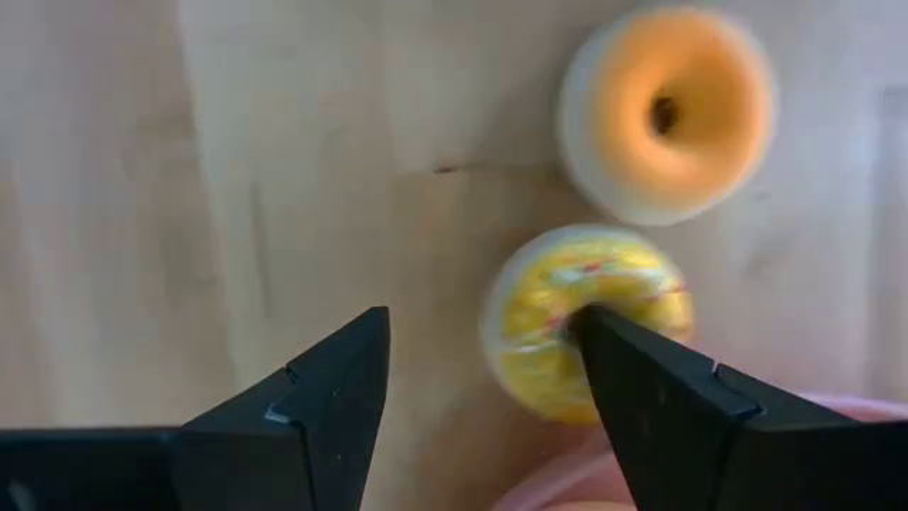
finger-to-yellow donut at column 569, row 334 gap - 0.7 in
camera-to-orange donut at column 667, row 115 distance - 3.9 in
TCP centering move for the orange donut at column 667, row 115 - 1.4 in right / 1.9 in up
